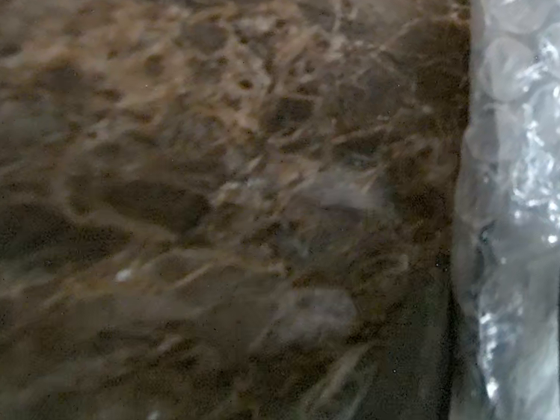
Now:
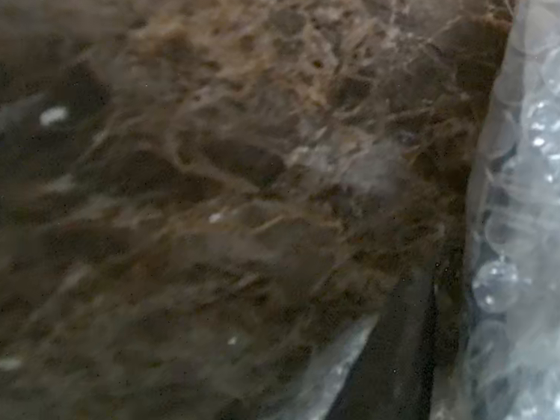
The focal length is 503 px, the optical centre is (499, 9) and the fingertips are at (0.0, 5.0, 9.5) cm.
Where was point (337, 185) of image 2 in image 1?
[277, 223]
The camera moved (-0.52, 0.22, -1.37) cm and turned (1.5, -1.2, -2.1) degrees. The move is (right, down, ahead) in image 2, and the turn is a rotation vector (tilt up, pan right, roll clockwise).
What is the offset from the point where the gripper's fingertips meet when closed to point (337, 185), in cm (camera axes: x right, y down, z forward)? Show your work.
In image 1: (277, 223)
Lens distortion: small
With the camera's turn undone = (277, 223) rotated by (-1.5, 1.2, 2.1) degrees = (279, 229)
Disparity in x = 279 - 337 = -58 px
Pixels from centre = 279 - 499 = -220 px
Depth = (focal length × move right - pixels from centre × move ahead) / disparity = (503 × (-0.52) - (-220) × (-1.37)) / (-58) = (-261.56 - 301.4) / (-58) = -562.96 / (-58) = 9.7 cm
Right of the camera ≈ -3.1 cm
Down from the camera ≈ 3.2 cm
Offset = (right, down, depth) - fingertips = (-3.1, 3.2, 9.7) - (0.0, 5.0, 9.5) = (-3.1, -1.8, 0.2) cm
Would the fingertips close on that exact spot? maybe
